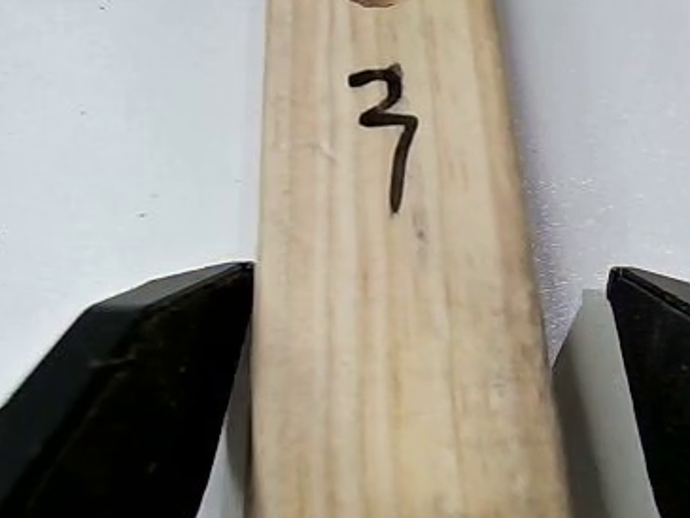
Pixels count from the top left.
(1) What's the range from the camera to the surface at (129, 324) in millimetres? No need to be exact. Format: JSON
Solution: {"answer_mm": 74}
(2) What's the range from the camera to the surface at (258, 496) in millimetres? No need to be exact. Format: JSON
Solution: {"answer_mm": 79}
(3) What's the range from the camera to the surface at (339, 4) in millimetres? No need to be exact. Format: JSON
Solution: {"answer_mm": 104}
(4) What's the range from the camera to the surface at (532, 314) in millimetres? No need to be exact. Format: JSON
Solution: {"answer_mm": 79}
